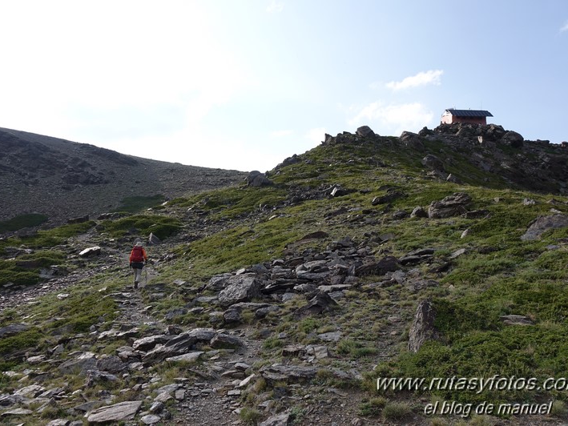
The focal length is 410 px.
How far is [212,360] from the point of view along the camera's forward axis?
13981 mm

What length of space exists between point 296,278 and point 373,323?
7609 mm

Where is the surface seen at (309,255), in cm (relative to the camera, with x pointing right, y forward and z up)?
(167, 2670, -279)

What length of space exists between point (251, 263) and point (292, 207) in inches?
913

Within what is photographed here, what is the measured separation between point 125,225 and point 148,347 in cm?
4502

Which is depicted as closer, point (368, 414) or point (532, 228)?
point (368, 414)

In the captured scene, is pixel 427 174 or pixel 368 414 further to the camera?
pixel 427 174

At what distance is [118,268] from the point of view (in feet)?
120

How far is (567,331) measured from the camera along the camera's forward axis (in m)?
11.5

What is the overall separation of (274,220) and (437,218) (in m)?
19.3

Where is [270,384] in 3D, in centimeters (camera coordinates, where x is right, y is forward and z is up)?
(-38, 1152, -481)

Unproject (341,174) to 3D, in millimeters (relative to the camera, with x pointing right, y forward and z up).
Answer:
(9358, 66669, 6159)

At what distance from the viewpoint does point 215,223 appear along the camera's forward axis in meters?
56.3

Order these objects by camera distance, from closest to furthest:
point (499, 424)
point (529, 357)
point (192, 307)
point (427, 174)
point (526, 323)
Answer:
point (499, 424), point (529, 357), point (526, 323), point (192, 307), point (427, 174)

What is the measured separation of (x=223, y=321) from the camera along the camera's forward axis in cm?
1774

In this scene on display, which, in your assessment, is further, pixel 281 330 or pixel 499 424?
pixel 281 330

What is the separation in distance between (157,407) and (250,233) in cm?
3048

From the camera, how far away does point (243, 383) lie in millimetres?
12010

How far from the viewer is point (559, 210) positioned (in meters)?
25.0

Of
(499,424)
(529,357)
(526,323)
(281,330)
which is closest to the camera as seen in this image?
(499,424)

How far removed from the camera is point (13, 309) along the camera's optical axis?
26864mm

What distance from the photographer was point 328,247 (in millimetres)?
27743

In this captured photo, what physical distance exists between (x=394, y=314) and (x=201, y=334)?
748 centimetres
